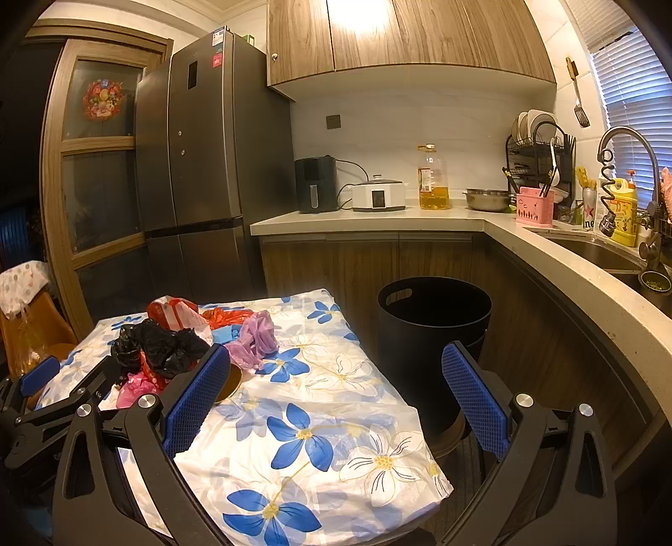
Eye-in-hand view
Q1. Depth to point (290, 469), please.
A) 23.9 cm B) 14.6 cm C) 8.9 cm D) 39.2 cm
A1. A)

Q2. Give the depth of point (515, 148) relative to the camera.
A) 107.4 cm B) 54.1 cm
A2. A)

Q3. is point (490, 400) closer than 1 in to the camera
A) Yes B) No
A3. B)

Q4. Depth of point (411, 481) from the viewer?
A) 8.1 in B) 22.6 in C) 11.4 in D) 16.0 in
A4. A)

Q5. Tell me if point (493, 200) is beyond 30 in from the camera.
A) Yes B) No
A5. A)

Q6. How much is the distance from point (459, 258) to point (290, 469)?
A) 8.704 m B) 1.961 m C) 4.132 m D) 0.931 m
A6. D)

